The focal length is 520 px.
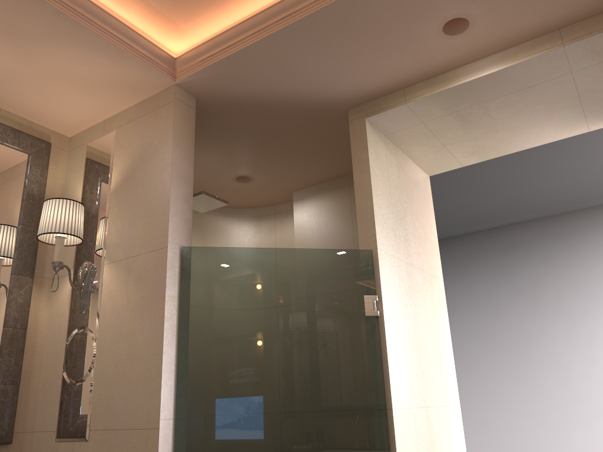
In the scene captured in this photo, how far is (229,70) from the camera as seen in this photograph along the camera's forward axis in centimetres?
214

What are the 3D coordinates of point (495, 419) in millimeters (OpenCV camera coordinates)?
(1591, 1586, 4282)

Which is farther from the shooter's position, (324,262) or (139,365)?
(324,262)

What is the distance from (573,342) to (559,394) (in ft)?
1.37

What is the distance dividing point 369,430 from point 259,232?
2.67 m

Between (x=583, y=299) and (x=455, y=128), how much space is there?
2469 mm

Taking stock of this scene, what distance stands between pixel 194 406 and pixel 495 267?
9.94 feet

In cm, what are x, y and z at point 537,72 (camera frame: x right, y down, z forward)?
(95, -62, 210)

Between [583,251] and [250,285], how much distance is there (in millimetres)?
3240

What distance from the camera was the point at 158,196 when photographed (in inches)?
81.7

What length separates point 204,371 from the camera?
16.7 ft

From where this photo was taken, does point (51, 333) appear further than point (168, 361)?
Yes

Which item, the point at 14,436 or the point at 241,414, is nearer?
the point at 14,436

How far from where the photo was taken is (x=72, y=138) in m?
2.57

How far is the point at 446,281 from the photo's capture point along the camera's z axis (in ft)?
15.8

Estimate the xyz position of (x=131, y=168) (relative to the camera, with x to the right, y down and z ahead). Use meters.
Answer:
(-0.73, -0.25, 2.23)

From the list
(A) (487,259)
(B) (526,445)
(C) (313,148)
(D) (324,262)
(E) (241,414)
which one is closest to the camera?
(C) (313,148)

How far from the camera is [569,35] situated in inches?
76.8

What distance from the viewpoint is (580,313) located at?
4133 mm

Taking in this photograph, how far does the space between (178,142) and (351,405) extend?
3.85m

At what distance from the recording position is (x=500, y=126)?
250cm

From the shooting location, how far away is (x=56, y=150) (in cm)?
251

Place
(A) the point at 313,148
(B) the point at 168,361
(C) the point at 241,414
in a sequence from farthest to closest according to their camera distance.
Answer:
(C) the point at 241,414, (A) the point at 313,148, (B) the point at 168,361
